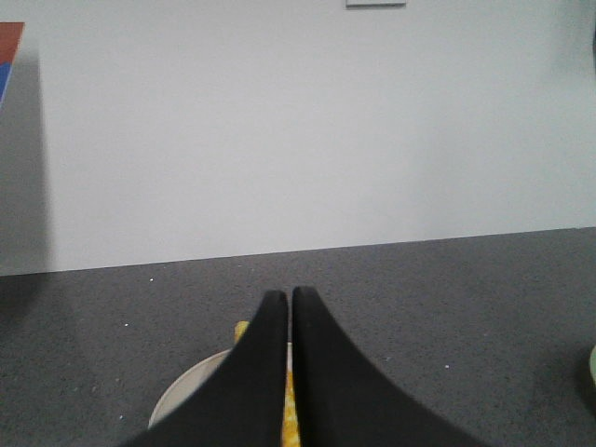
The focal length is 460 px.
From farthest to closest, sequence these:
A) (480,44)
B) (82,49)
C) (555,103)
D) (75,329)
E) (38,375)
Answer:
1. (555,103)
2. (480,44)
3. (82,49)
4. (75,329)
5. (38,375)

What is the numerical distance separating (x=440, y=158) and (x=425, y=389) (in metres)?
0.385

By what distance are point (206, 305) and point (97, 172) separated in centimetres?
24.8

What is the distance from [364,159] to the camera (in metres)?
0.697

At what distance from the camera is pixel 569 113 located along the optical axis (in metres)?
0.714

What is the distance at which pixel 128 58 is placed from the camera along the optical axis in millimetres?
608

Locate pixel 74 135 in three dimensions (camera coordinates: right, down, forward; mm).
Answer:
(-287, -98, 633)

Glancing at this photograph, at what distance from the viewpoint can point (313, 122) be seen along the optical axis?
0.667 meters

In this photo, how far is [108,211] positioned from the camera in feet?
2.212

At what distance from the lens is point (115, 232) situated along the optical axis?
686 mm

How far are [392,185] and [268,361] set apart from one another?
665 mm

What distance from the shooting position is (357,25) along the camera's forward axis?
0.628 m

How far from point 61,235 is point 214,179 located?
23.6 cm

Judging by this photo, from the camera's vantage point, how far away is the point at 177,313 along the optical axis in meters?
0.579

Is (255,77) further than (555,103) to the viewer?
No

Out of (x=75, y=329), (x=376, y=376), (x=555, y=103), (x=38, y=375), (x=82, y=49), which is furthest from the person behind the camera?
(x=555, y=103)

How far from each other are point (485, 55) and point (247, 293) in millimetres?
480

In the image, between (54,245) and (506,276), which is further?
(54,245)

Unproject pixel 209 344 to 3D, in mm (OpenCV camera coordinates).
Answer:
(-85, 155, 519)

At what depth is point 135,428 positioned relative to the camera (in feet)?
1.344

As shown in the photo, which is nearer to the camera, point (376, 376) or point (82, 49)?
point (376, 376)

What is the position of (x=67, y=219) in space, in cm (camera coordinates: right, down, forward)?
(-31.4, 1.8, 67.0)

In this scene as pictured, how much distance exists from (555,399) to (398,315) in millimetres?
180
